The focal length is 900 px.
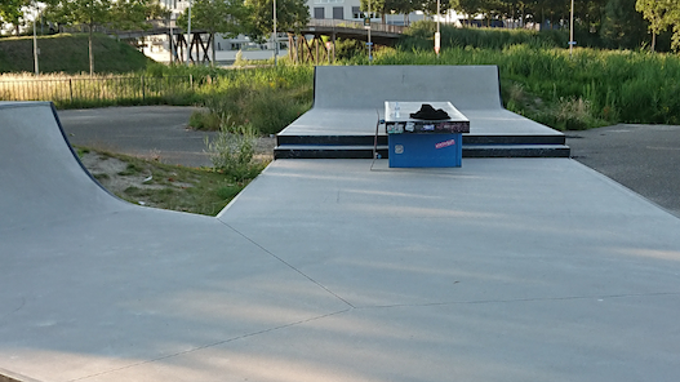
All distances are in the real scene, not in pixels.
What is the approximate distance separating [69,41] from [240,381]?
65.4 metres

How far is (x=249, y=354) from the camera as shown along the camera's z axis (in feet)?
15.2

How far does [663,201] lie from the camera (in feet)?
33.1

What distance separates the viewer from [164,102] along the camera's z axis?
29776 mm

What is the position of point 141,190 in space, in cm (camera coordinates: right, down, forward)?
(-228, 1, 1045)

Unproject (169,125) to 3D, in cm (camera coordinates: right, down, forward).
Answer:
(-395, -146, 2130)

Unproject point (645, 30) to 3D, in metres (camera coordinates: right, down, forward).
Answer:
(26.06, -13.48, 78.17)

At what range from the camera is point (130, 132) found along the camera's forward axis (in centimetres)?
1984

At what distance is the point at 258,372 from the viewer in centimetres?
435

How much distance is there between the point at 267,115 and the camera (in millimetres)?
19225

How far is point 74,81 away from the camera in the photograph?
1212 inches

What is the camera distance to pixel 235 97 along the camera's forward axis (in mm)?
22668

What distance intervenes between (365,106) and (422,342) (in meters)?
15.8

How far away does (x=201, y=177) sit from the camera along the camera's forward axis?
11.9 meters
